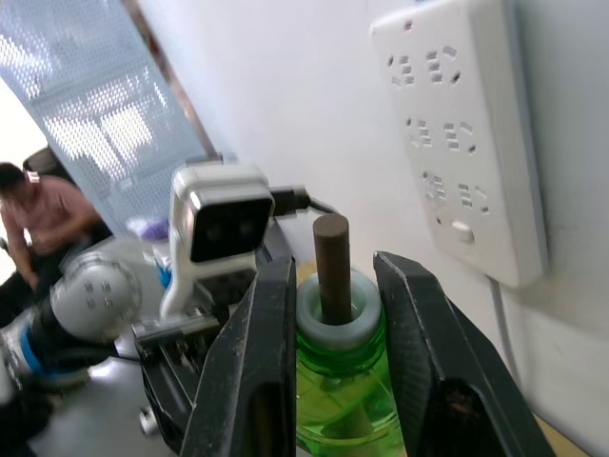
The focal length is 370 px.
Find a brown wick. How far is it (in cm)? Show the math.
Position in the image: (330, 254)
Edge pixels: (330, 214), (335, 325)
Span in pixels = √((335 - 330)² + (325 - 214)²) = 111 px
True span ≈ 2.5 cm
Distance = focal length · true span / span in pixels = 370 · 2.5 / 111 = 8.3 cm
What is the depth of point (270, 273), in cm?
8.4
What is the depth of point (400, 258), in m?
0.09
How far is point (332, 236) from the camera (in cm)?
7.6
